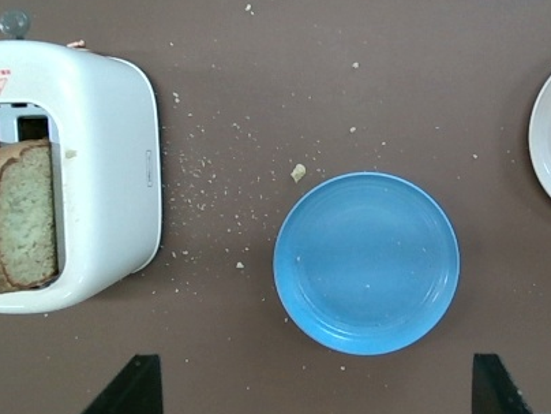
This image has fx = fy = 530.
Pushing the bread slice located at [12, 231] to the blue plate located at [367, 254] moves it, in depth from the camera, farther
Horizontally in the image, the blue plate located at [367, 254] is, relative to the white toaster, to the right.
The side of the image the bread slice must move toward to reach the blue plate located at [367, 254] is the right.
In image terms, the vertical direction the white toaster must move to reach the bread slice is down.
